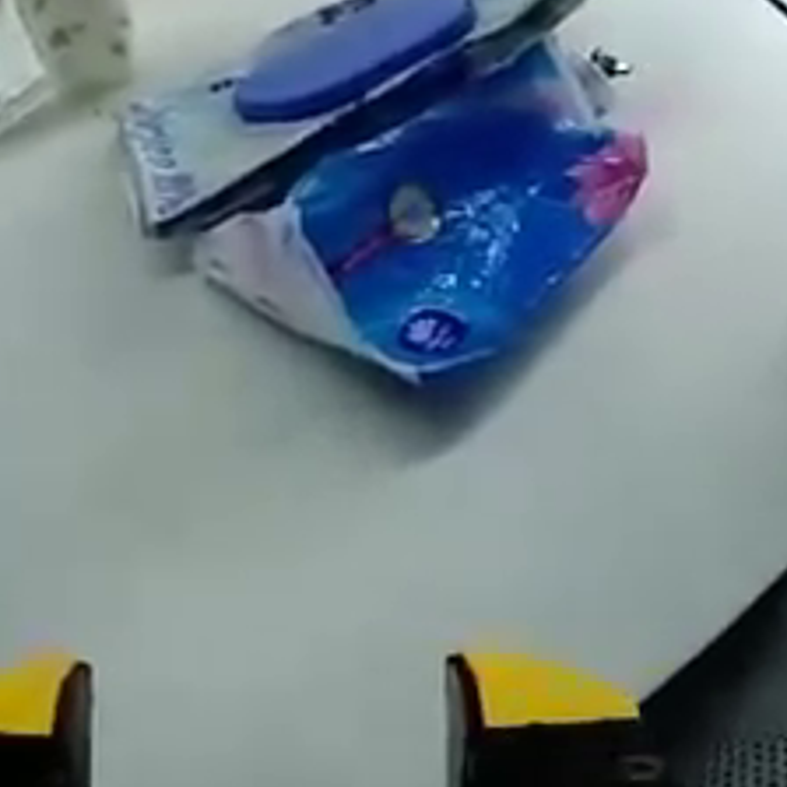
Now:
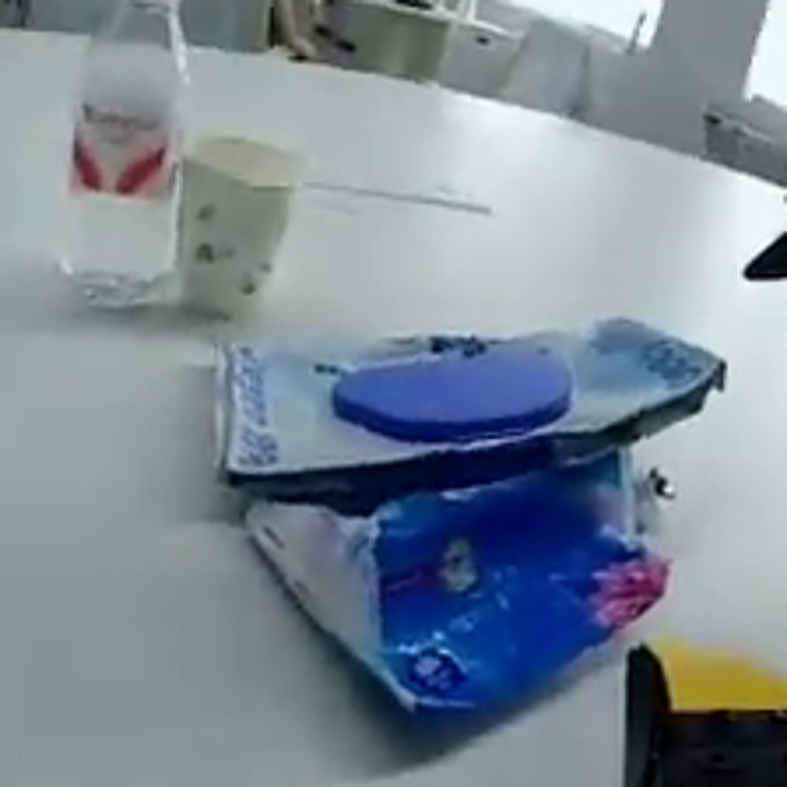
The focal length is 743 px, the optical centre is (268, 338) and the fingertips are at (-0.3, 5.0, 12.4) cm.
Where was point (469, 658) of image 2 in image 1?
[465, 306]
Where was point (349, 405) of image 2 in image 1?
[251, 108]
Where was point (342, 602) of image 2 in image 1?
[303, 299]
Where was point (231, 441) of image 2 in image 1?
[145, 195]
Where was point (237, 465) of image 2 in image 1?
[158, 215]
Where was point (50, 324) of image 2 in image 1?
out of view
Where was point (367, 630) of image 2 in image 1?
[336, 317]
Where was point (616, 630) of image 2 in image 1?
[612, 226]
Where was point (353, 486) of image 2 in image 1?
[273, 182]
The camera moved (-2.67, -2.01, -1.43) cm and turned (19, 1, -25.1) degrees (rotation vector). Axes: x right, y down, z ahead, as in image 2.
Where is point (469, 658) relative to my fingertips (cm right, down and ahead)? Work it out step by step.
Same point in image 1: (465, 306)
Lens distortion: too large to triangulate
Estimated depth ≈ 21.3 cm
Right of the camera ≈ 6.3 cm
Down from the camera ≈ 10.1 cm
Offset = (right, down, depth) - fingertips = (6.3, 10.1, 21.3) - (-0.3, 5.0, 12.4) = (6.6, 5.1, 8.9) cm
Is that point where the fingertips would close? no
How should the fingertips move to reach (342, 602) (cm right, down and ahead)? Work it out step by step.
Same point in image 1: (303, 299)
Lens distortion: small
With the camera's turn undone = (303, 299) rotated by (-19, -1, 25.1) degrees = (250, 560)
Parallax in x = 250 - 342 = -92 px
Pixels from centre = 250 - 268 = -18 px
Depth = (focal length × move right - pixels from centre × move ahead) / parallax = (743 × (-2.67) - (-18) × (-1.43)) / (-92) = (-1983.81 - 25.74) / (-92) = -2009.55 / (-92) = 21.8 cm
Right of the camera ≈ 2.3 cm
Down from the camera ≈ 8.1 cm
Offset = (right, down, depth) - fingertips = (2.3, 8.1, 21.8) - (-0.3, 5.0, 12.4) = (2.6, 3.1, 9.4) cm
Is that point where the fingertips would close? no
